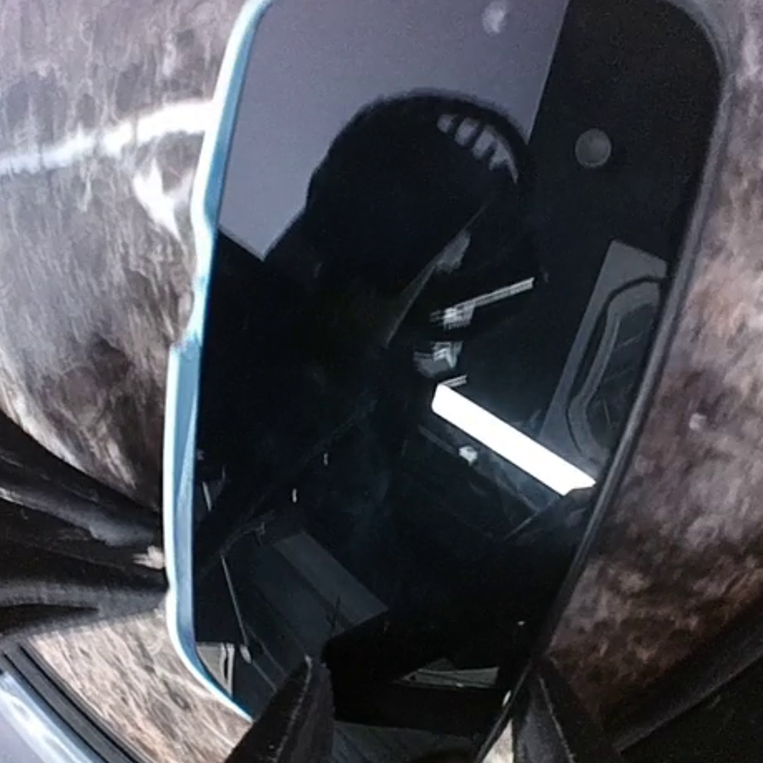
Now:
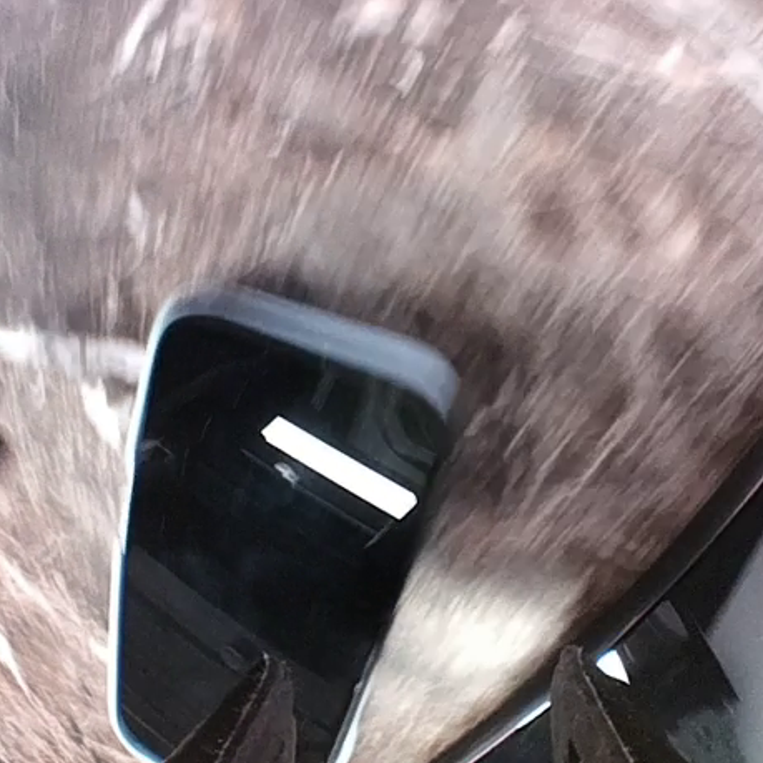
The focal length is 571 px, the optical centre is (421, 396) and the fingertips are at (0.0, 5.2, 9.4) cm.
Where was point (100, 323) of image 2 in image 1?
[155, 94]
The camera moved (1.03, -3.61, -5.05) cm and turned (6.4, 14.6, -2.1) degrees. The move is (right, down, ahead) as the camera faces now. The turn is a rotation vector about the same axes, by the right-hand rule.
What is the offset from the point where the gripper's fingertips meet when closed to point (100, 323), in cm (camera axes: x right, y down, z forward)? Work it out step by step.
Match in image 1: (155, 94)
Lens distortion: too large to triangulate
Depth ≈ 14.0 cm
Right of the camera ≈ -8.9 cm
Down from the camera ≈ -2.0 cm
Offset = (right, down, depth) - fingertips = (-8.9, -2.0, 14.0) - (0.0, 5.2, 9.4) = (-8.9, -7.2, 4.6) cm
Between the fingers? no
